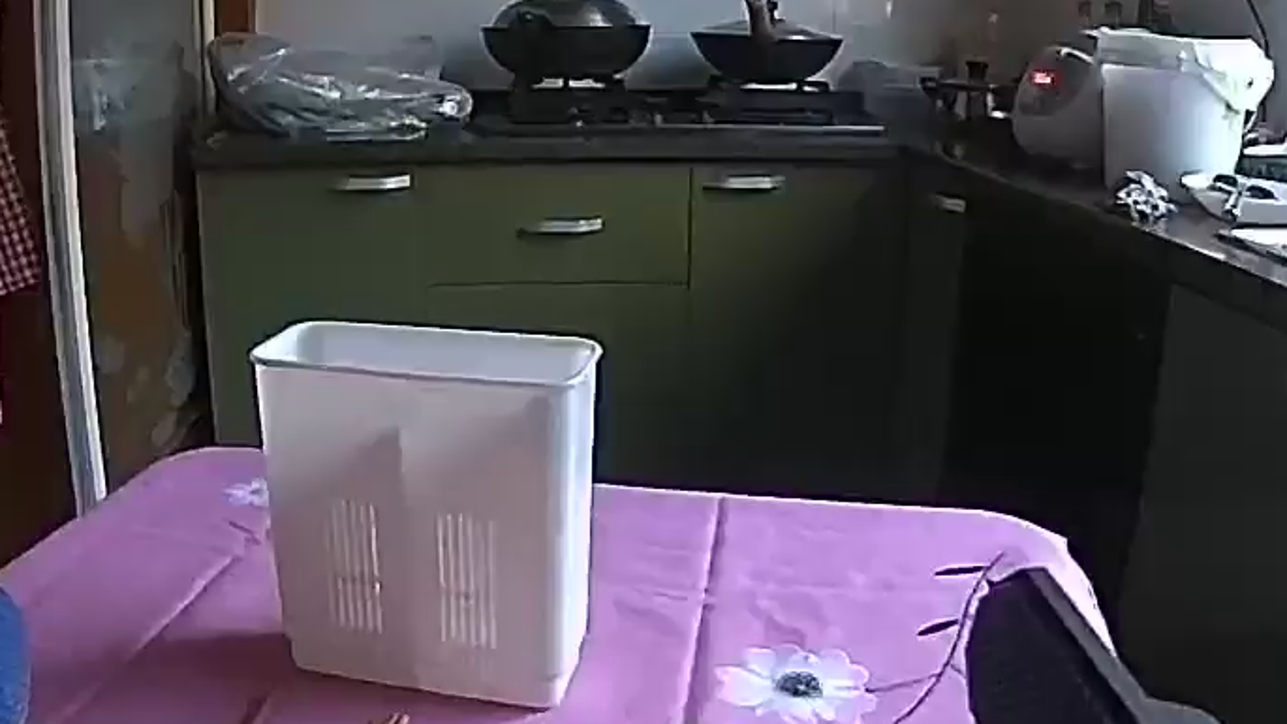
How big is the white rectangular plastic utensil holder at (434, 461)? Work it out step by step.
Physical span ≈ 16.5 cm
Edge pixels: (410, 687), (428, 328)
Span in pixels = sqrt((428 - 410)^2 + (687 - 328)^2) = 359 px
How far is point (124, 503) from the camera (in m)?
0.71
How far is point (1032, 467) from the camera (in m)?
1.46
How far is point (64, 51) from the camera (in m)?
1.41
